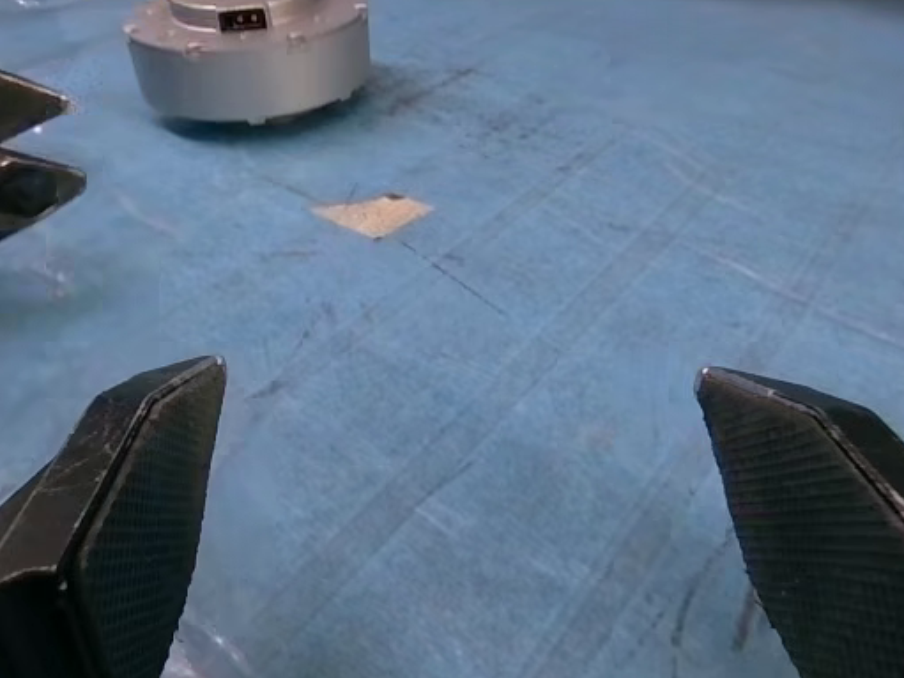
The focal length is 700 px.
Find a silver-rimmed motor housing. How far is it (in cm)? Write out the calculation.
Location: (250, 43)
Edge pixels: (130, 44), (368, 44)
Apparent size = 368 - 130 = 238 px
Physical size ≈ 8.7 cm
Distance from the camera = focal length × physical size / apparent size = 700 × 8.7 / 238 = 25.6 cm
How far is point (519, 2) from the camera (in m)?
0.373
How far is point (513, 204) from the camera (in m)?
0.212
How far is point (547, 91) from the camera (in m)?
0.278
